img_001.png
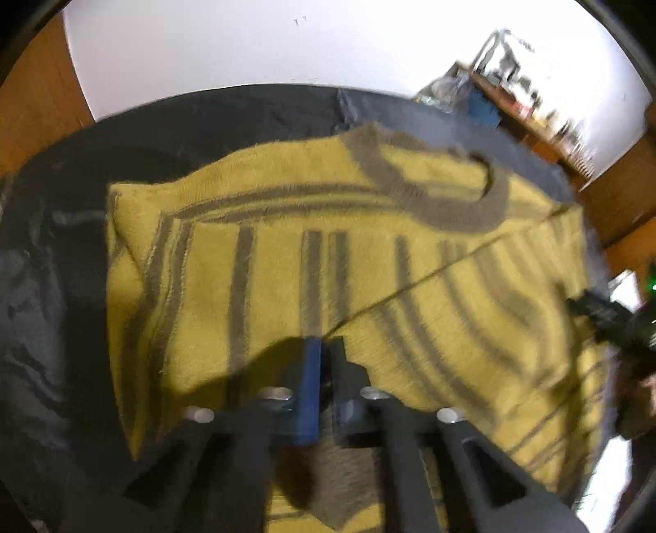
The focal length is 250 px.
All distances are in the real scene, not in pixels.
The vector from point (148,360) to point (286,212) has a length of 0.119 m.
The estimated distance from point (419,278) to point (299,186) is 0.096 m.
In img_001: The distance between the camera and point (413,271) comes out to 0.149 m.
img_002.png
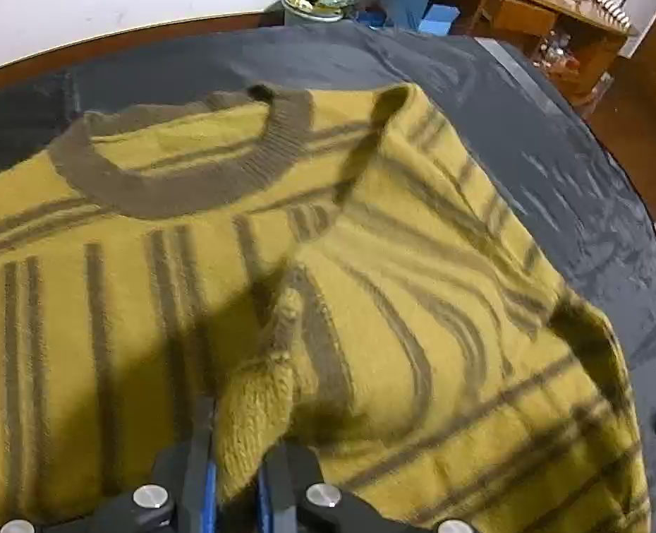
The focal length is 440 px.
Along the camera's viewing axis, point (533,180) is 0.383 m out.
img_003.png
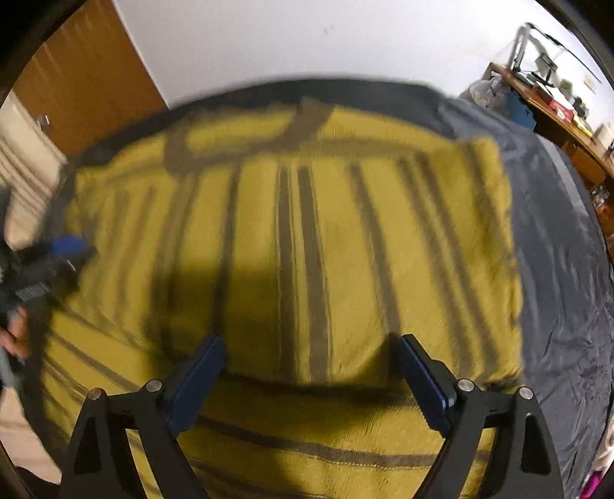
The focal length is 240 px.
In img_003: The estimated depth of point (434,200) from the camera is 0.155 m.
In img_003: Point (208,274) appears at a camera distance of 0.149 m.
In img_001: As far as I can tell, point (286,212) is 0.150 m from the camera.
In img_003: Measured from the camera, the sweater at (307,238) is 0.152 m away.
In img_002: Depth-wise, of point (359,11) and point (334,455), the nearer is point (334,455).
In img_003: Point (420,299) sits 0.131 m from the camera.
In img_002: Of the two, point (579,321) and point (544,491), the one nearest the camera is point (544,491).
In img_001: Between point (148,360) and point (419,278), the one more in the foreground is point (148,360).
